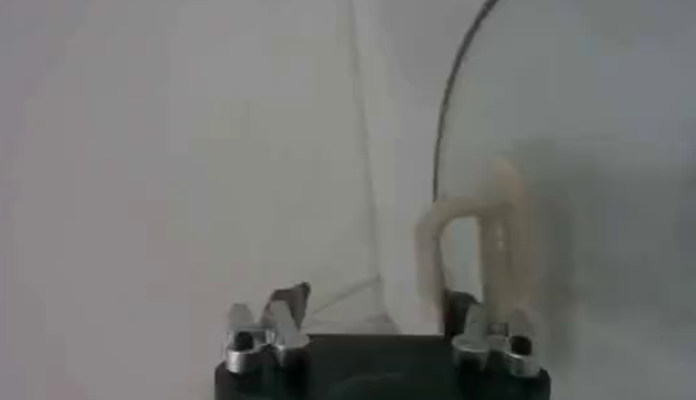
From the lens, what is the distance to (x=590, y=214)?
0.655ft

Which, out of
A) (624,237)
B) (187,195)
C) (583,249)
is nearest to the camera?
(624,237)

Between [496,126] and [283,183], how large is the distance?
366 mm

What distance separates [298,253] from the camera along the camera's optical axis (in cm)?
59.9

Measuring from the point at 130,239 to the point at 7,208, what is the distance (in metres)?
0.150

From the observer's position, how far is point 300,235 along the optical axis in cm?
59.5

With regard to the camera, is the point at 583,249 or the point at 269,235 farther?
the point at 269,235

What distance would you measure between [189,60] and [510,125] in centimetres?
43.6

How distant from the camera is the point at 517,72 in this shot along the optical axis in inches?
9.17

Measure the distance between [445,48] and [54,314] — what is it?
58.7 cm

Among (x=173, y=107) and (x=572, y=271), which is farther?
(x=173, y=107)

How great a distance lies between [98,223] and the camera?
55.0cm

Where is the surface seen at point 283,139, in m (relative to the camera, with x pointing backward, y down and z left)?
(-0.571, -0.082, 0.087)

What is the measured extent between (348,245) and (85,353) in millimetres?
385

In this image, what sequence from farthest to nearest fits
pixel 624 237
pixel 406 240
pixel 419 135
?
pixel 406 240 → pixel 419 135 → pixel 624 237

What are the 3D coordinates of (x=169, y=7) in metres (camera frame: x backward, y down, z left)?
(-0.520, -0.241, 0.223)

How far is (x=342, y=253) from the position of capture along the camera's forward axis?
60.9 cm

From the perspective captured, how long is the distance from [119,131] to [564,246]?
525 mm

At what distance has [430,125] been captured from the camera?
369 mm

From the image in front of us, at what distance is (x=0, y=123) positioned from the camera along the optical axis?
512mm

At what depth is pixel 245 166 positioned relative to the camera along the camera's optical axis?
0.568 m

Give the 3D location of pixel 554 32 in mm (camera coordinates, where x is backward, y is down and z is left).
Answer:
(-199, -80, -99)

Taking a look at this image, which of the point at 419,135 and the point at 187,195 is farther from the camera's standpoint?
the point at 187,195
